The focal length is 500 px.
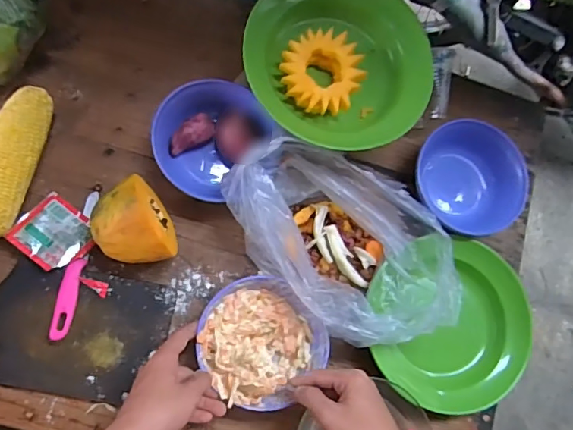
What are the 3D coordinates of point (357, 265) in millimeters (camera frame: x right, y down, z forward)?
(85, 66, 626)

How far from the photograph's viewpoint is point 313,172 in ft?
2.020

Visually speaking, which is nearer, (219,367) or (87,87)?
(219,367)

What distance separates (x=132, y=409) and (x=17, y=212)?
0.890ft

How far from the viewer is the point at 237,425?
561 mm

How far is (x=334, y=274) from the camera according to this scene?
24.40 inches

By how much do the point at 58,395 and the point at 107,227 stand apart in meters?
0.200

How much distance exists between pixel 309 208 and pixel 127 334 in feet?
0.884

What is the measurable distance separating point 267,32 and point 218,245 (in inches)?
9.76

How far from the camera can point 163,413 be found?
0.426m

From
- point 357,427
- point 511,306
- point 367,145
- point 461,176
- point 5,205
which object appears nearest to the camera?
point 357,427

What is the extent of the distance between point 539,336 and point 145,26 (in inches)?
67.05

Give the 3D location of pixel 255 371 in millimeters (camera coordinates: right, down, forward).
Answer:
(-35, 171, 519)

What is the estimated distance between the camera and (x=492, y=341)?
0.660 m

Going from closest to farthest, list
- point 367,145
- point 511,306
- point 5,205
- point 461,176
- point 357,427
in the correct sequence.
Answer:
point 357,427, point 5,205, point 367,145, point 511,306, point 461,176

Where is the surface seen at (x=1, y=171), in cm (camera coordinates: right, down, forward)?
(-30.9, -4.6, 51.8)

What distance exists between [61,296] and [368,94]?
0.433m

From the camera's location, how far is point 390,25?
2.129 ft

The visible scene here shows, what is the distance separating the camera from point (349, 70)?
604 mm

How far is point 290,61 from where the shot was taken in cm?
59.4

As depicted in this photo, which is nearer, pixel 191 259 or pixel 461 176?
pixel 191 259

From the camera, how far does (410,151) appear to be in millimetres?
719

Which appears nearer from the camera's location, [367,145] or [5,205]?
[5,205]
